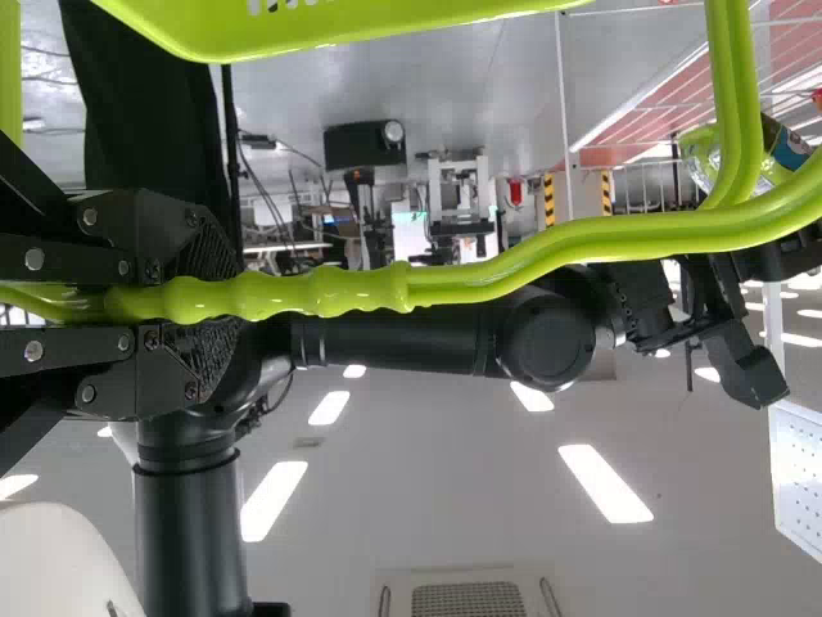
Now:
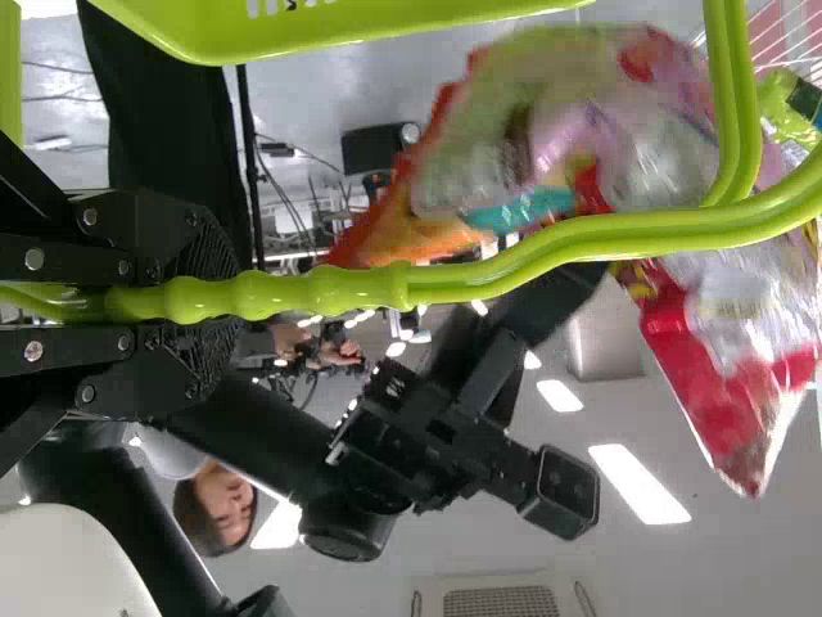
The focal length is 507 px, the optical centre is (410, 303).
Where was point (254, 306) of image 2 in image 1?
moved
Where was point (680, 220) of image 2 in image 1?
moved
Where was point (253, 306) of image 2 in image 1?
moved
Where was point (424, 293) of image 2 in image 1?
moved
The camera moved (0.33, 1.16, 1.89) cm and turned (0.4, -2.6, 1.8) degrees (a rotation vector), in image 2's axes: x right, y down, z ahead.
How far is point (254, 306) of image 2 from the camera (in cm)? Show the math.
Match in image 1: it moved, so can't triangulate
Estimated depth ≈ 12.7 cm
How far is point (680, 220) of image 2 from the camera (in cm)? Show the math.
Match in image 1: it moved, so can't triangulate
Estimated depth ≈ 11.8 cm
